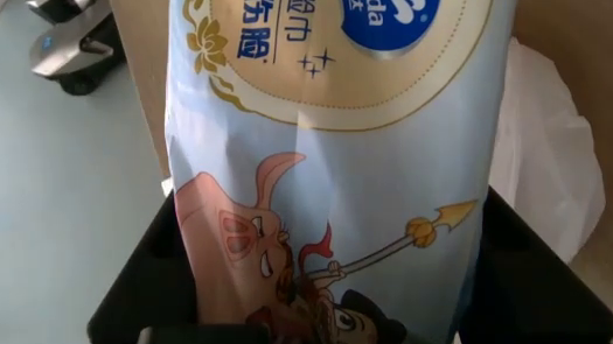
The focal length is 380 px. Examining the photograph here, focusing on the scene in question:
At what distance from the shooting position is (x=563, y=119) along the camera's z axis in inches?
10.76

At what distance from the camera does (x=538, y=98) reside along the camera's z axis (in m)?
0.269

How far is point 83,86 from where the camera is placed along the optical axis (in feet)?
4.795

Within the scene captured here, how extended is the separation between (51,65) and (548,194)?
5.178 ft

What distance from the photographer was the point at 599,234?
0.267 meters

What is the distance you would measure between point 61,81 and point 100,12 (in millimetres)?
315

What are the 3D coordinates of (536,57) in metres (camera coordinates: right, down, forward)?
(0.174, -0.087, 0.294)

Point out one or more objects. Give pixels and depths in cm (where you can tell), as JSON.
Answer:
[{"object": "bag", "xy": [547, 149], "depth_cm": 25.1}, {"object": "pack", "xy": [336, 126]}]

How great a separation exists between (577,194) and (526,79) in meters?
0.085

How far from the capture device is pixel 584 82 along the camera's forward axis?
12.02 inches

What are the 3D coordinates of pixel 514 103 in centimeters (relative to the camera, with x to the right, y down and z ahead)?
(13.6, -4.5, 25.5)

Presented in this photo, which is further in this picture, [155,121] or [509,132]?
[155,121]

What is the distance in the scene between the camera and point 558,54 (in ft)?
1.048

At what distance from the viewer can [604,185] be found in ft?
0.905

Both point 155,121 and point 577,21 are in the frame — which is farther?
point 155,121

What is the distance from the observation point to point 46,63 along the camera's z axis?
131.6 centimetres

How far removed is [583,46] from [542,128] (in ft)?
0.394
